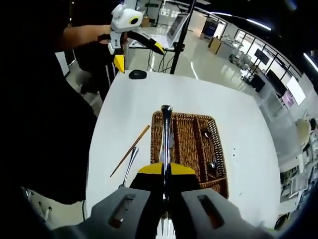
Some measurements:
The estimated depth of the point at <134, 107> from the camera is 42.9 centimetres.
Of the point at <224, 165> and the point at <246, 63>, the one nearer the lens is the point at <224, 165>.
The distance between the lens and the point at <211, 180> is 29.5 centimetres.
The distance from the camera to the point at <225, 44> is 330.6 centimetres.
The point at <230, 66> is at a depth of 359.8 centimetres.
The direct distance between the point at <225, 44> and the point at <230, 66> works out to 112.9 centimetres.
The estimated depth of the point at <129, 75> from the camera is 52.9 centimetres.
